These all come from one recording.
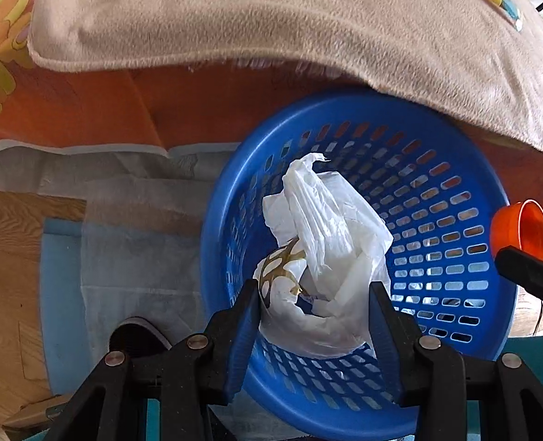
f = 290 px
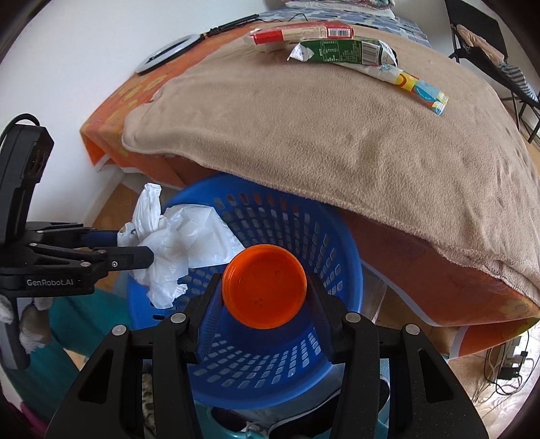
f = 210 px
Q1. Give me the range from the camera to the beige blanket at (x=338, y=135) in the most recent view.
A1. 6.1in

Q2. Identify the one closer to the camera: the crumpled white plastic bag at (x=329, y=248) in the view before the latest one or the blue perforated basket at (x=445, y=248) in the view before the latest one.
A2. the crumpled white plastic bag

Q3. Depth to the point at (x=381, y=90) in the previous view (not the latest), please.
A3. 4.8in

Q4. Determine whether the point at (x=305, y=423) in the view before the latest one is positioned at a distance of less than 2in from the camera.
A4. no

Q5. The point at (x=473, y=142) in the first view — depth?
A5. 7.3in

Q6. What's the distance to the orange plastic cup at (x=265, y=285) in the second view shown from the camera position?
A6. 4.3in

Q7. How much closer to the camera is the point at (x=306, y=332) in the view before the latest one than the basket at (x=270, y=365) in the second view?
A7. 5.0in

